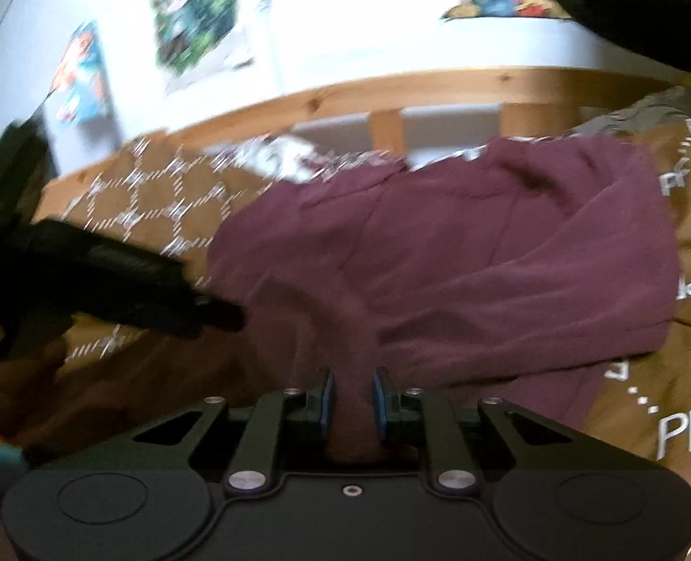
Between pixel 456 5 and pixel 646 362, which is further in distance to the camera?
pixel 456 5

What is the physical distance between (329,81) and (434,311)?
49.2cm

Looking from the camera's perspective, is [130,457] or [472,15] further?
[472,15]

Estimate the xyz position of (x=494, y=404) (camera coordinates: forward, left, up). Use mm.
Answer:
(86, -40, -33)

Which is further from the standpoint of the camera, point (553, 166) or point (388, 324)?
point (553, 166)

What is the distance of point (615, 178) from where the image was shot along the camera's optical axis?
0.706 feet

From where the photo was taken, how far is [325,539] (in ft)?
0.135

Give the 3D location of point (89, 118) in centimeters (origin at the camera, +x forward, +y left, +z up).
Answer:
(62.2, 61.0, 38.9)

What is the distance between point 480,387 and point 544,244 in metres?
0.127

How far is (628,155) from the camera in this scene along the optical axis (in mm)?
216

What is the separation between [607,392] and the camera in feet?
0.467

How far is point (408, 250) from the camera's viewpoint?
0.932ft

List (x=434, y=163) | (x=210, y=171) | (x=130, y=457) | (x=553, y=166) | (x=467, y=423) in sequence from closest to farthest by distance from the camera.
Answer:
(x=130, y=457) < (x=467, y=423) < (x=553, y=166) < (x=434, y=163) < (x=210, y=171)

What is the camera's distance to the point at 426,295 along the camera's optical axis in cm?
23.8

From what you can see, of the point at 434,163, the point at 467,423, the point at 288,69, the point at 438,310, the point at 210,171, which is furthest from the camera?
the point at 288,69

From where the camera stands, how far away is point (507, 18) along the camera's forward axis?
1.277ft

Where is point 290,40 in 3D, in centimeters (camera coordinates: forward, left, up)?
(52.7, 10.0, 42.7)

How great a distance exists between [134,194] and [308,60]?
365 mm

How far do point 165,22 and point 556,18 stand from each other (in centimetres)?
77.3

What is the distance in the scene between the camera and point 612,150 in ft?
0.757

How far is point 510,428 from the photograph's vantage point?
7.1 centimetres

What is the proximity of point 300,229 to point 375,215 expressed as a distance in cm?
7.5

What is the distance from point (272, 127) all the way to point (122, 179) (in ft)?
0.855
